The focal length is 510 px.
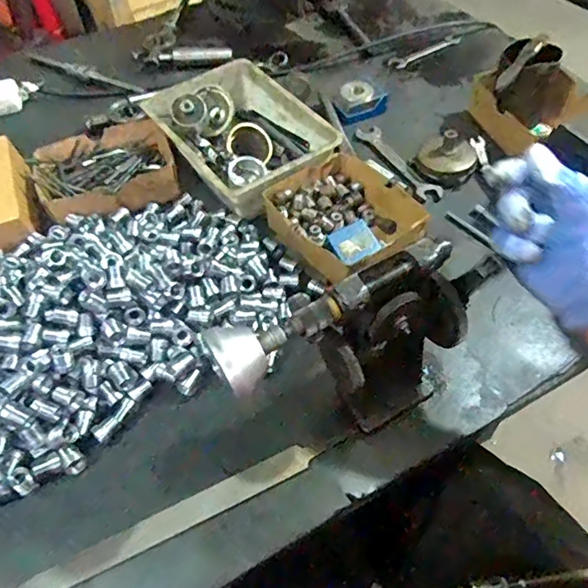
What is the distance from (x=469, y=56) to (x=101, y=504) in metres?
0.864

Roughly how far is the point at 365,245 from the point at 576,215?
0.265 metres

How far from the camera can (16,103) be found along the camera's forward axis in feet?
2.764

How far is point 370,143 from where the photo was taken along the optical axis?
747mm

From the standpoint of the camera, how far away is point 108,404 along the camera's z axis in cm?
49.8

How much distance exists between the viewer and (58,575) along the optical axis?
0.420 metres

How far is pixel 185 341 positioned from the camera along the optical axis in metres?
0.528

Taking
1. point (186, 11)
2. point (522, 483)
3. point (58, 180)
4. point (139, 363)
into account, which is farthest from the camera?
point (186, 11)

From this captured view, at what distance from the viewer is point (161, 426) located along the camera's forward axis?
0.497 metres

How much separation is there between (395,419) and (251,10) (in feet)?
2.739

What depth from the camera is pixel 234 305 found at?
0.539 meters

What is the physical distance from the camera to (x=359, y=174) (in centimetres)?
65.1

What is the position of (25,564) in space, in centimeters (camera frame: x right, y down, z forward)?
(-22.2, 22.4, 42.4)

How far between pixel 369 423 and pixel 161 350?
0.220m

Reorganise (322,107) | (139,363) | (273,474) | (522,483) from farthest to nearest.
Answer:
1. (322,107)
2. (522,483)
3. (139,363)
4. (273,474)

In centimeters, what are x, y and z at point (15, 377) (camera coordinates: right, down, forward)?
(-25.4, 7.6, 47.5)

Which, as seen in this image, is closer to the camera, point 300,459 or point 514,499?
point 300,459

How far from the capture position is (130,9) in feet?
6.493

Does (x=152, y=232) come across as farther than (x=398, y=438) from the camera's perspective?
Yes

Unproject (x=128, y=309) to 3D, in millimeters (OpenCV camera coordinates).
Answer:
(-168, 16, 526)

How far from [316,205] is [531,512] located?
424 mm

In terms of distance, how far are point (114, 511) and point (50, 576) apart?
65mm
